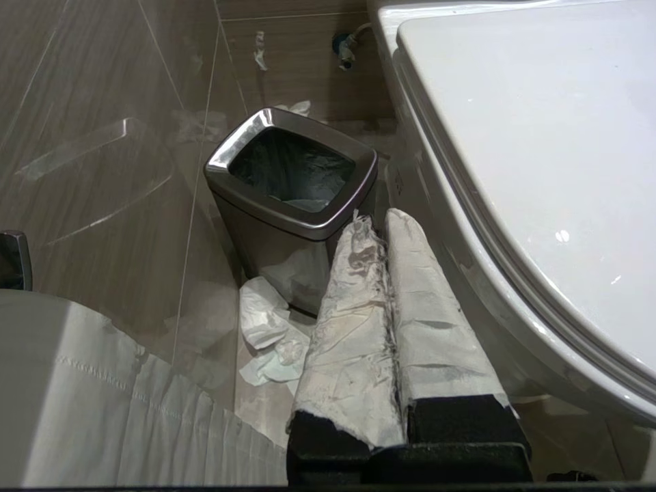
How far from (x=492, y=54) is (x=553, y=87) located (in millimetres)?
81

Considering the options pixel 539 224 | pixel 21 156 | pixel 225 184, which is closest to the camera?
pixel 21 156

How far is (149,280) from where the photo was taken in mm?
460

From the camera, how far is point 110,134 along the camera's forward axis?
0.407 meters

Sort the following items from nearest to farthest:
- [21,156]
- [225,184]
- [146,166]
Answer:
1. [21,156]
2. [146,166]
3. [225,184]

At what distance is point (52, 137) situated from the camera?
319 mm

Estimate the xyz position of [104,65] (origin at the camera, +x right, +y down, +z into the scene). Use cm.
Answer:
(-20.4, -16.5, 41.4)

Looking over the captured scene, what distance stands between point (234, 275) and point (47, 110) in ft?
1.754

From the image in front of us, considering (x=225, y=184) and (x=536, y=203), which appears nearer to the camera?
(x=536, y=203)

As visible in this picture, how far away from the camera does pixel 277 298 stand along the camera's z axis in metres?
0.805

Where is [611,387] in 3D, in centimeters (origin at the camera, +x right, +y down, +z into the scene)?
(21.8, 10.9, 33.3)

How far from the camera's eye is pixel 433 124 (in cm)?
48.0

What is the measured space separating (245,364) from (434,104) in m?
0.519

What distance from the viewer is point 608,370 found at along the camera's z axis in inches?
13.31

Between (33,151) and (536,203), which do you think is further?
(536,203)

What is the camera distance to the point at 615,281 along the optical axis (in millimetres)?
350

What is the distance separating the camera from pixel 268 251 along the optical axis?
0.703m

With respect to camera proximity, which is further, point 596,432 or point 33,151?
point 596,432

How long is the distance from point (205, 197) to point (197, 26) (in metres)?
0.310

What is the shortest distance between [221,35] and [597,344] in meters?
0.908

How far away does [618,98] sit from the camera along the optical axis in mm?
451

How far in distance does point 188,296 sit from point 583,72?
53.0cm

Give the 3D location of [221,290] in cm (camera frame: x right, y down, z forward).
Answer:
(-17.3, 7.2, 73.6)
